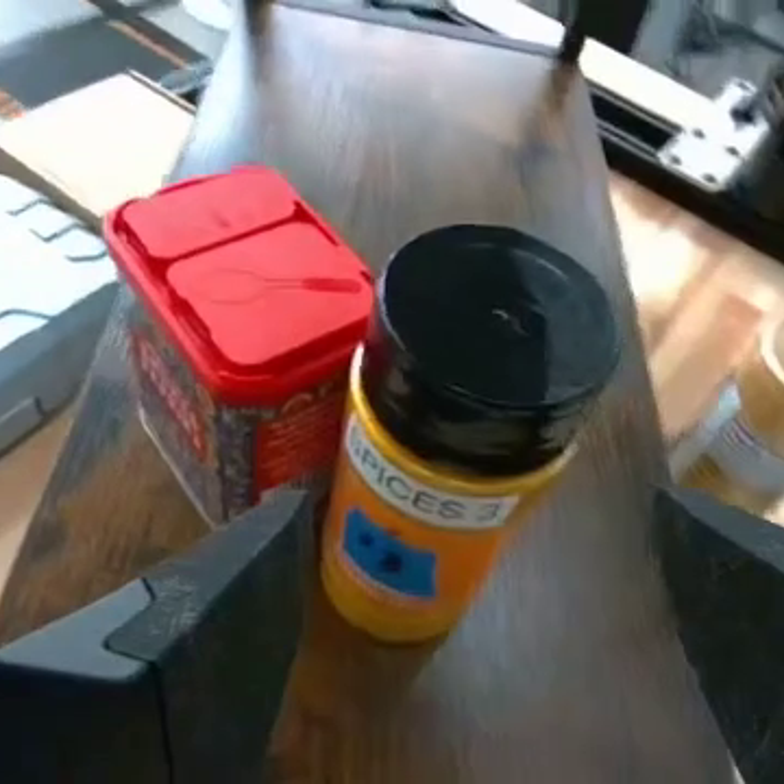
width of the black lid at <488, 358> (inches) ... 1.5
deeper object, the red container at <247, 279> vs the black lid at <488, 358> ... red container
3D dist the red container at <247, 279> to the black lid at <488, 358> (inches) ... 2.5
